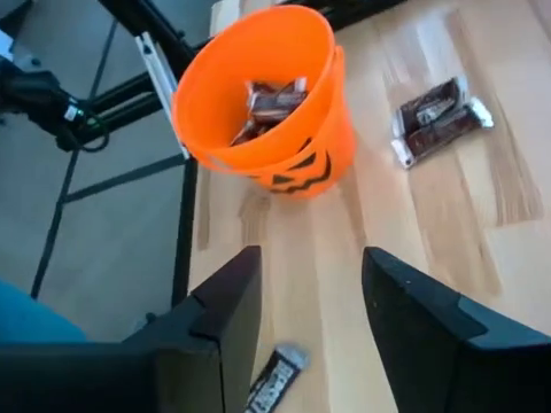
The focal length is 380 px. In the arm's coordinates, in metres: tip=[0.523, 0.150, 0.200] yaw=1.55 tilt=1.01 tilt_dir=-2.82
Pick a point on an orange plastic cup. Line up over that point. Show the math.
Orange plastic cup: pixel (273, 47)
Spot straight below the gripper: (438, 365)
Error right in the picture ≈ -0.072 m
Error up in the picture ≈ 0.262 m
Picture right, in the arm's axes = (cos(yaw), sin(yaw)) = (cos(1.55), sin(1.55)) = (0.021, 1.000)
Picture up, in the arm's axes = (-sin(yaw), cos(yaw)) = (-1.000, 0.021)
Move = error right × picture right + error up × picture up = -0.072 × (0.021, 1.000) + 0.262 × (-1.000, 0.021) = (-0.264, -0.066) m
New position = tip + move = (0.523, 0.150) + (-0.264, -0.066) = (0.259, 0.084) m
Length of the move = √((-0.264)² + (-0.066)²) = 0.272 m
Lined up before the move (within 0.02 m)? 0.272 ≥ 0.02, so no
